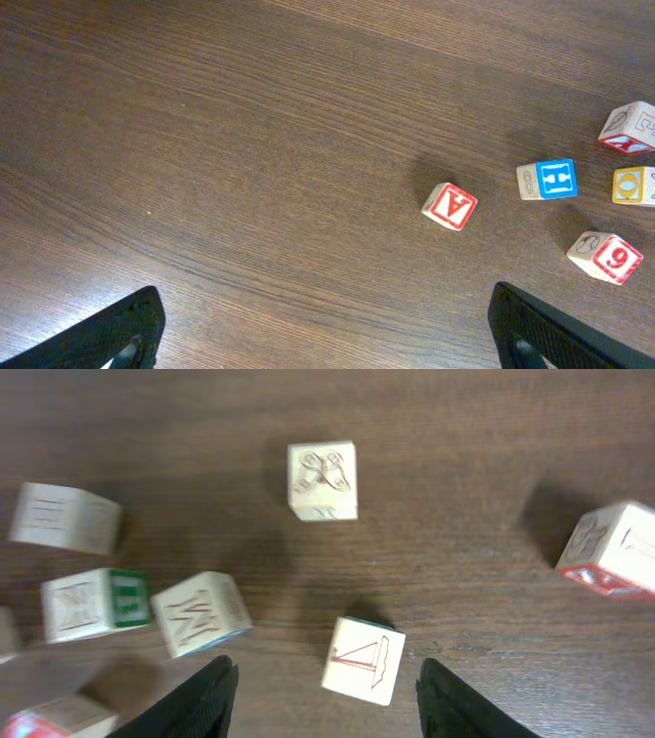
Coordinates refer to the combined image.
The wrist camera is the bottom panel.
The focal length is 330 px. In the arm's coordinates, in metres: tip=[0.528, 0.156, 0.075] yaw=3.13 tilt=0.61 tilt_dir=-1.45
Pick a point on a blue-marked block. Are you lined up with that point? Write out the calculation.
Blue-marked block: pixel (201, 614)
Going straight down, the gripper lands at: (335, 653)
Error right in the image ≈ -0.061 m
Error up in the image ≈ 0.016 m
Image right, in the arm's axes = (cos(yaw), sin(yaw)) = (cos(3.13), sin(3.13)) = (-1.000, 0.012)
Image up, in the arm's axes = (-sin(yaw), cos(yaw)) = (-0.012, -1.000)
Move = error right · image right + error up · image up = -0.061 · (-1.000, 0.012) + 0.016 · (-0.012, -1.000) = (0.061, -0.017) m
Target = tip + move = (0.528, 0.156) + (0.061, -0.017) = (0.589, 0.139) m
Length of the move = √(0.061² + (-0.017)²) = 0.063 m
Lined up (within 0.02 m)? 0.063 ≥ 0.02, so no
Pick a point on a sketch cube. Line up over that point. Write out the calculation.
Sketch cube: pixel (365, 659)
Going straight down, the gripper lands at: (335, 653)
Error right in the image ≈ 0.012 m
Error up in the image ≈ -0.002 m
Image right, in the arm's axes = (cos(yaw), sin(yaw)) = (cos(3.13), sin(3.13)) = (-1.000, 0.012)
Image up, in the arm's axes = (-sin(yaw), cos(yaw)) = (-0.012, -1.000)
Move = error right · image right + error up · image up = 0.012 · (-1.000, 0.012) + (-0.002) · (-0.012, -1.000) = (-0.012, 0.002) m
Target = tip + move = (0.528, 0.156) + (-0.012, 0.002) = (0.516, 0.158) m
Length of the move = √((-0.012)² + 0.002²) = 0.012 m
Lined up already (within 0.02 m)? 0.012 < 0.02, so yes
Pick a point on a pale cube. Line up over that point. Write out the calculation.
Pale cube: pixel (322, 480)
Going straight down, the gripper lands at: (335, 653)
Error right in the image ≈ -0.006 m
Error up in the image ≈ 0.078 m
Image right, in the arm's axes = (cos(yaw), sin(yaw)) = (cos(3.13), sin(3.13)) = (-1.000, 0.012)
Image up, in the arm's axes = (-sin(yaw), cos(yaw)) = (-0.012, -1.000)
Move = error right · image right + error up · image up = -0.006 · (-1.000, 0.012) + 0.078 · (-0.012, -1.000) = (0.005, -0.078) m
Target = tip + move = (0.528, 0.156) + (0.005, -0.078) = (0.533, 0.078) m
Length of the move = √(0.005² + (-0.078)²) = 0.078 m
Lined up already (within 0.02 m)? 0.078 ≥ 0.02, so no
